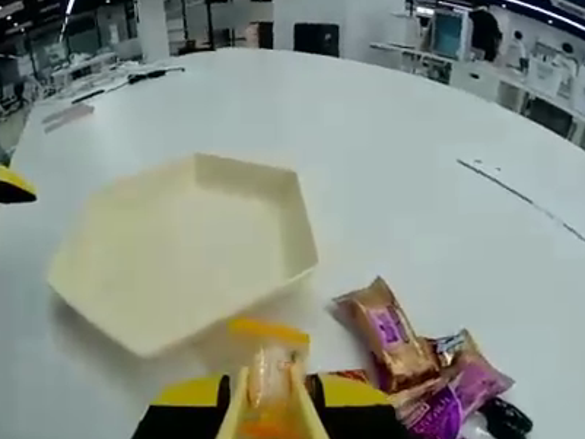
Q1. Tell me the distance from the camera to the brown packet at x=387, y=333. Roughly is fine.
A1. 6 in.

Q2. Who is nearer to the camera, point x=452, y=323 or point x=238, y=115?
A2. Point x=452, y=323.

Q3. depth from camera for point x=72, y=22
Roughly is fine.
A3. 156 in.

